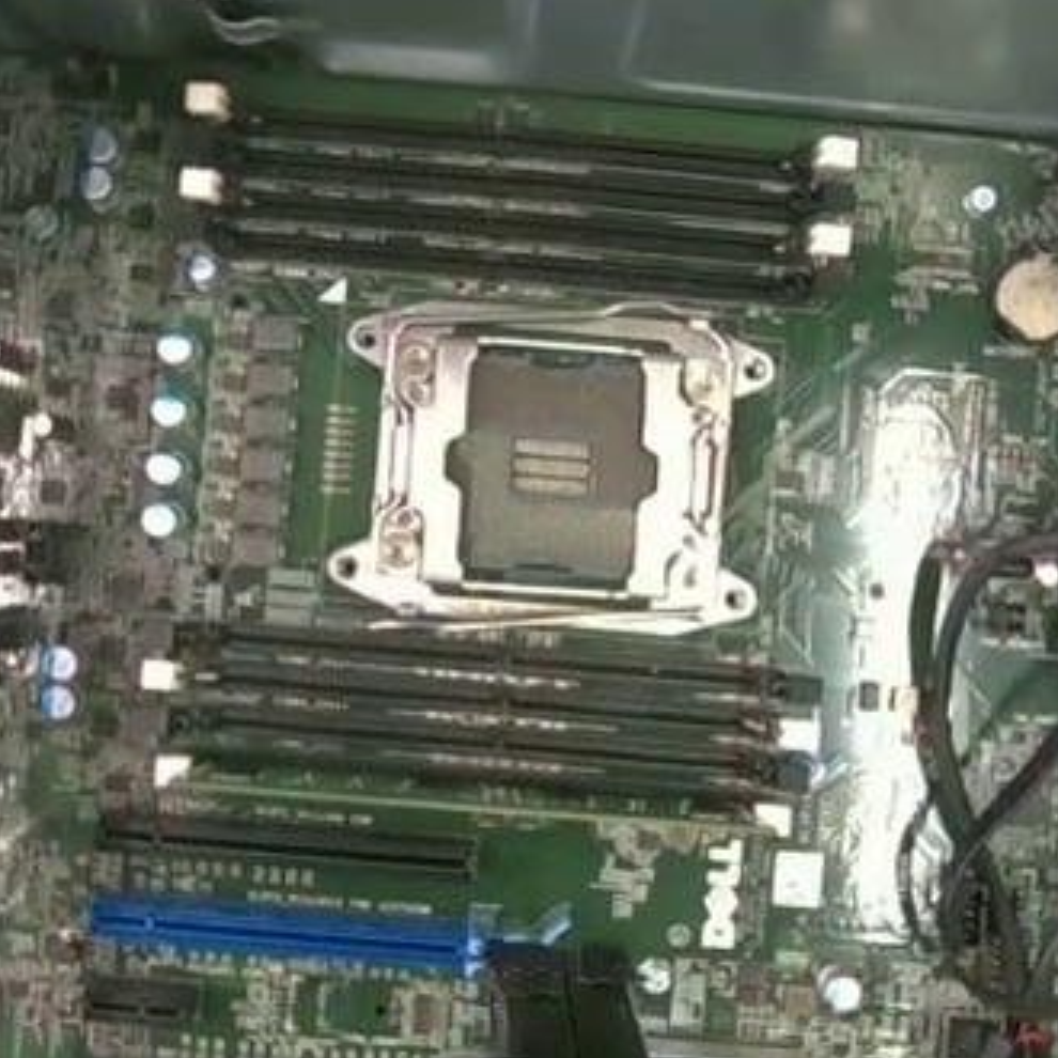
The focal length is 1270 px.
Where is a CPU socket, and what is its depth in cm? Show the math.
Location: (556, 444)
Edge pixels: (381, 450), (726, 475)
Apparent size = sqrt((726 - 381)**2 + (475 - 450)**2) = 346 px
Physical size ~ 8.4 cm
Distance from the camera = focal length * physical size / apparent size = 1270 * 8.4 / 346 = 30.8 cm
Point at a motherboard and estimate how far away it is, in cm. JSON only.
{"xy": [415, 488], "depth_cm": 30.4}
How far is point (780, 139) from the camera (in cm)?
30.7
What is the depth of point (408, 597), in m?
0.307
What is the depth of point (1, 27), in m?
0.292
